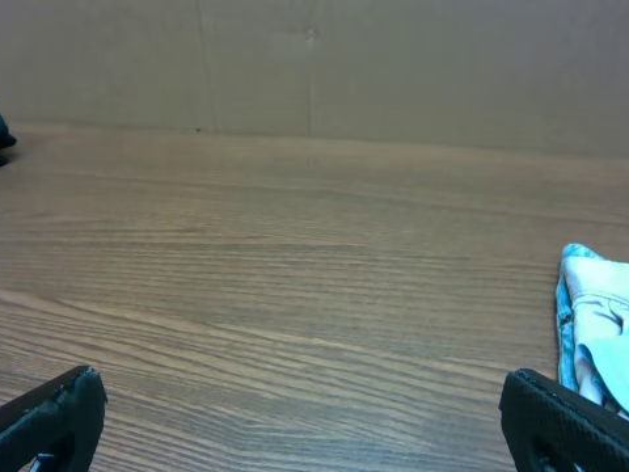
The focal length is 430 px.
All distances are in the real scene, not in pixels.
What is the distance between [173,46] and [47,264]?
36.3 centimetres

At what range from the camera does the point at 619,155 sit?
1.839 ft

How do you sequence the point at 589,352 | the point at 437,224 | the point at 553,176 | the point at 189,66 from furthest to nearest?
the point at 189,66
the point at 553,176
the point at 437,224
the point at 589,352

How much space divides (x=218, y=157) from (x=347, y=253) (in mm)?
271

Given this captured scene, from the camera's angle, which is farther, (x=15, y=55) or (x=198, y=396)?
(x=15, y=55)

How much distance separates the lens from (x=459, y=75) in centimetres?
54.6

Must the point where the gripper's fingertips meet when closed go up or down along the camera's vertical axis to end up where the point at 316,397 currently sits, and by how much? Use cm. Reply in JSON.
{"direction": "down", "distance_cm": 7.3}

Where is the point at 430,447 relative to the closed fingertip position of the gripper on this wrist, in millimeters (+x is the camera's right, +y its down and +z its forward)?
(72, 91, 159)

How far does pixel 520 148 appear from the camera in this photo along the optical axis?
581mm

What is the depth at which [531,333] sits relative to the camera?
324 millimetres

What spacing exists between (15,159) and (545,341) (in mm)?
682

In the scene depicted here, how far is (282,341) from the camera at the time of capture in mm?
320

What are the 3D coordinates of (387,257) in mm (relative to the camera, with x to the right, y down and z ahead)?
(68, 20, 400)

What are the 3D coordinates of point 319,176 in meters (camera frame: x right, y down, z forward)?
(0.005, -0.074, 0.531)

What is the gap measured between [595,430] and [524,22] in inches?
21.76

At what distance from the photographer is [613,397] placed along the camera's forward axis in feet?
0.78

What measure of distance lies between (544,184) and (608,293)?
0.763ft

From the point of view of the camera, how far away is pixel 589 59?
508mm

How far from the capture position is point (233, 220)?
0.45 meters

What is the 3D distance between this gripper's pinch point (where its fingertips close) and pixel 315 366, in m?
0.21

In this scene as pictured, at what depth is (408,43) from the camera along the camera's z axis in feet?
1.76

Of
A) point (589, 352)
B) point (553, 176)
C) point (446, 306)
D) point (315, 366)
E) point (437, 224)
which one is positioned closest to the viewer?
point (589, 352)

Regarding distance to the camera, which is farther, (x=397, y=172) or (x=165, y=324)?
(x=397, y=172)

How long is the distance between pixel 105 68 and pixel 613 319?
70.1 centimetres

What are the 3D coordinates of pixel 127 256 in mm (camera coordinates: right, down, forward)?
(-181, 20, 405)

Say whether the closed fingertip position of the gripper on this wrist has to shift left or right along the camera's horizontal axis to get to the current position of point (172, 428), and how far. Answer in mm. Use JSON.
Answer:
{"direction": "left", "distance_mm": 86}

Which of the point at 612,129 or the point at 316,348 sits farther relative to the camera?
the point at 612,129
